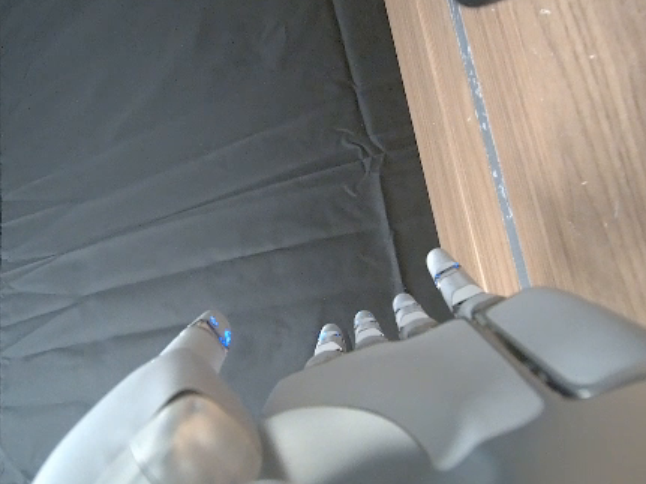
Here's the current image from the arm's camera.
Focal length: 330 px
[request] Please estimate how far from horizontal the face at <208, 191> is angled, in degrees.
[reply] About 90°
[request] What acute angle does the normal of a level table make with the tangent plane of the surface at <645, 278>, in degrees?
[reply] About 90°
